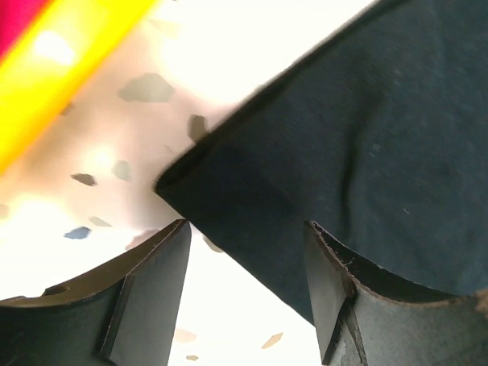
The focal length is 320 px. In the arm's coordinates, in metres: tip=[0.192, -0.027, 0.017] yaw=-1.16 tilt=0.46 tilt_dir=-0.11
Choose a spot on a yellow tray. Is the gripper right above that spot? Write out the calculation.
Yellow tray: at (92, 13)
Where the gripper would land: (241, 215)
Gap right in the image ≈ -0.038 m
Gap up in the image ≈ 0.088 m
Image right, in the arm's axes = (cos(yaw), sin(yaw)) = (cos(-1.16), sin(-1.16)) = (0.399, -0.917)
Image up, in the arm's axes = (-sin(yaw), cos(yaw)) = (0.917, 0.399)
Move = gap right × image right + gap up × image up = -0.038 × (0.399, -0.917) + 0.088 × (0.917, 0.399) = (0.066, 0.070) m
Goal = tip + move = (0.192, -0.027) + (0.066, 0.070) = (0.258, 0.043) m
Distance to move = √(0.066² + 0.070²) = 0.096 m
Lined up (within 0.02 m)? 0.096 ≥ 0.02, so no
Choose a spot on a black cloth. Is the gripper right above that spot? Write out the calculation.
Black cloth: at (382, 140)
Where the gripper would land: (241, 215)
Gap right in the image ≈ 0.074 m
Gap up in the image ≈ 0.033 m
Image right, in the arm's axes = (cos(yaw), sin(yaw)) = (cos(-1.16), sin(-1.16)) = (0.399, -0.917)
Image up, in the arm's axes = (-sin(yaw), cos(yaw)) = (0.917, 0.399)
Move = gap right × image right + gap up × image up = 0.074 × (0.399, -0.917) + 0.033 × (0.917, 0.399) = (0.060, -0.055) m
Goal = tip + move = (0.192, -0.027) + (0.060, -0.055) = (0.252, -0.082) m
Distance to move = √(0.060² + (-0.055)²) = 0.081 m
Lined up (within 0.02 m)? 0.081 ≥ 0.02, so no
